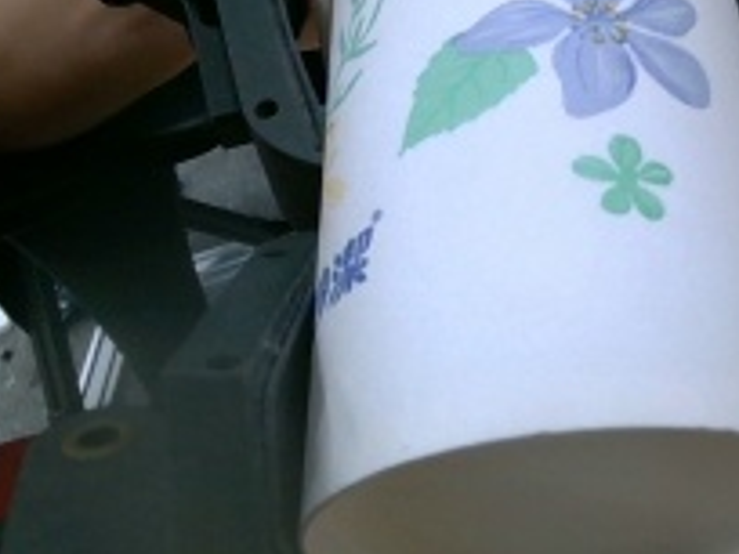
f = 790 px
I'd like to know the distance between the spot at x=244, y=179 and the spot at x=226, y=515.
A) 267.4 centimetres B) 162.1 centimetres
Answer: B
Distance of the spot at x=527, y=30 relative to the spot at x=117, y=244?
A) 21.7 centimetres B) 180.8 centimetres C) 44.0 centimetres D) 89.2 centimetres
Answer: C
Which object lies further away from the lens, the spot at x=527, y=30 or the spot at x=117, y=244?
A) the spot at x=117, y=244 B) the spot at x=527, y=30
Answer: A
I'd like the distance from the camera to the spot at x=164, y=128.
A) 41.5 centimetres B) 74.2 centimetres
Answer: A
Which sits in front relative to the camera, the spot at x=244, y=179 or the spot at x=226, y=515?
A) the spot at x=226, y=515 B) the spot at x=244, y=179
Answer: A
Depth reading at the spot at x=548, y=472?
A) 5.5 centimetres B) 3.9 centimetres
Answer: A
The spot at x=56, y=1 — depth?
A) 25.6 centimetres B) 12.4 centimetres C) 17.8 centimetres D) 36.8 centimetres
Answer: D
